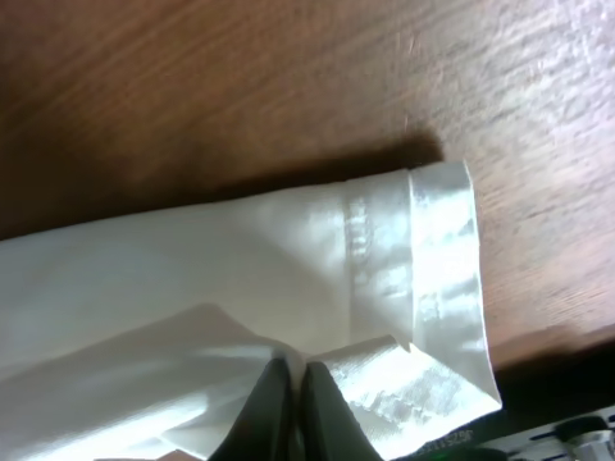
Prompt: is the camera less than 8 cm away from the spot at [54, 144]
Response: Nope

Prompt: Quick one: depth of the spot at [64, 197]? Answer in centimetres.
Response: 13.2

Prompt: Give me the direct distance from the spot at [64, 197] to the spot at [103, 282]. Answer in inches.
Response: 1.2

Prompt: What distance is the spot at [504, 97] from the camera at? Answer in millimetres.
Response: 125

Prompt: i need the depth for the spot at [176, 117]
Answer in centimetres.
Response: 11.8

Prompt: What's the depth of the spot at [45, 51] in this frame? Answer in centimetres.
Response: 10.3

